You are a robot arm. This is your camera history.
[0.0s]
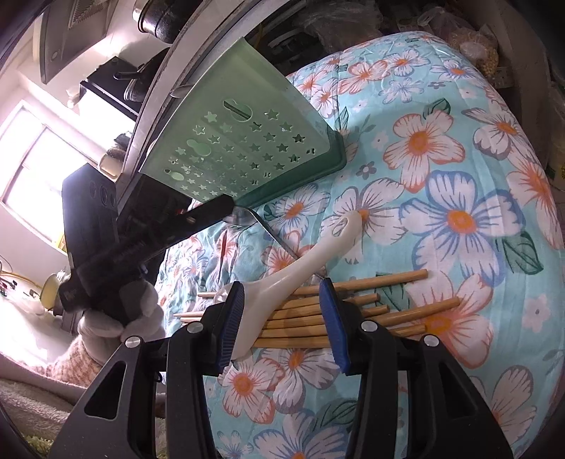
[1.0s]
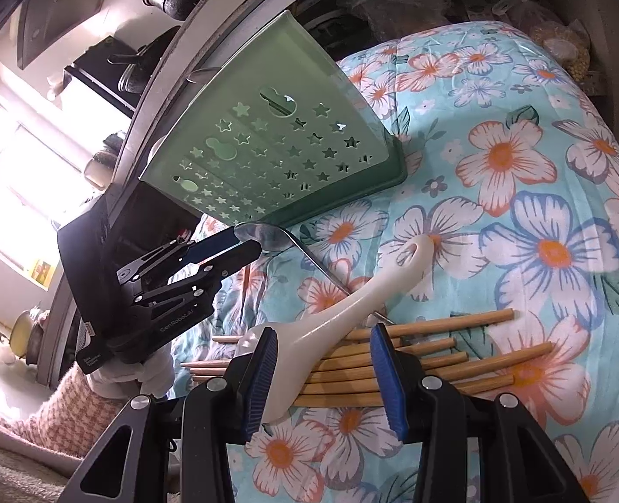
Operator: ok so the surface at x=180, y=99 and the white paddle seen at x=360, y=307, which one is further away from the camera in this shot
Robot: The surface at x=180, y=99.
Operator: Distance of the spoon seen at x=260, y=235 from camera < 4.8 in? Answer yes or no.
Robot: No.
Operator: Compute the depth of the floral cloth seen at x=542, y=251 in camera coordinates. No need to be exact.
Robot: 3 in.
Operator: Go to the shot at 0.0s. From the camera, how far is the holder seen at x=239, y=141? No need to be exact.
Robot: 7 in.
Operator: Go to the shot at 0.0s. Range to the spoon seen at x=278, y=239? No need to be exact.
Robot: 8 in.
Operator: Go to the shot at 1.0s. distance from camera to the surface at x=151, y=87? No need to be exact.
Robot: 18 in.
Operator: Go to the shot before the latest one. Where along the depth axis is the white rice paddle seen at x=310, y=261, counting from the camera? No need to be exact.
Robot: 6 in.
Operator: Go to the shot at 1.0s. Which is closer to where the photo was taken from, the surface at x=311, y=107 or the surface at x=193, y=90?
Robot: The surface at x=311, y=107.
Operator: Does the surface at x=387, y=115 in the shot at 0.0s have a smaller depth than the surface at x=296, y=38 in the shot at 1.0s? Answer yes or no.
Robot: No.
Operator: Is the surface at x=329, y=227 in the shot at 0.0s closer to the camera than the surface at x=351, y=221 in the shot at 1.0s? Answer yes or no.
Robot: Yes.
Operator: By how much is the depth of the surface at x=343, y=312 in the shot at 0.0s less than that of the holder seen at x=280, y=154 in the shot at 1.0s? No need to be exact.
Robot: 4 in.
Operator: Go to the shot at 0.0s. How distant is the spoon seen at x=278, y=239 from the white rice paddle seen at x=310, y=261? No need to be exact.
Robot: 2 in.
